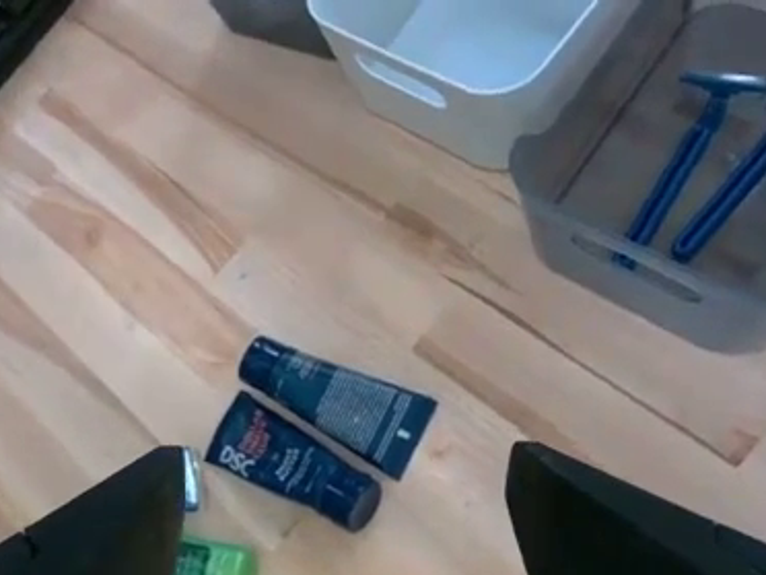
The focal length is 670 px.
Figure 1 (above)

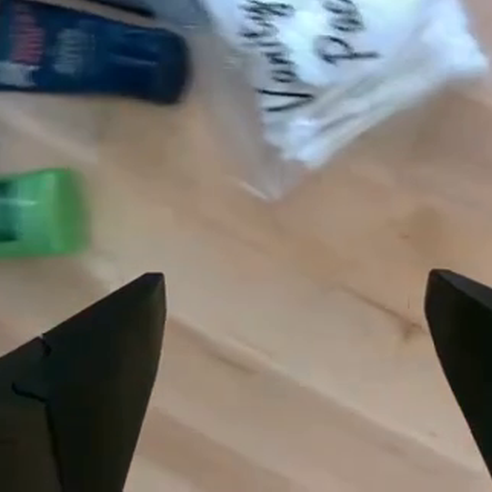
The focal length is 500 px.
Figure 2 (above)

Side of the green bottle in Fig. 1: left.
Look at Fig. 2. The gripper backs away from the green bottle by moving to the right.
